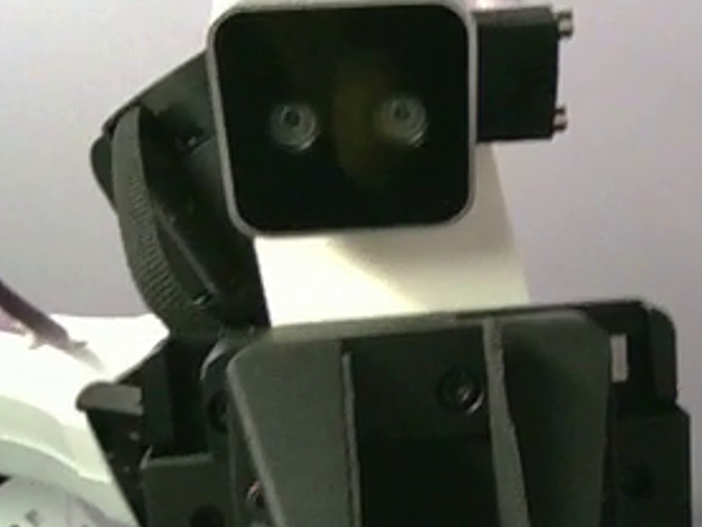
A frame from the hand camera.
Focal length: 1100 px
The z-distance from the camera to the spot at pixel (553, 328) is 0.187 m.
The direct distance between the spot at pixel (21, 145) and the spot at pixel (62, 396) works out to 0.318 m.
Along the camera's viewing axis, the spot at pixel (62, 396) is 0.395 m out.
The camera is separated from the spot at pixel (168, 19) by 0.658 m.
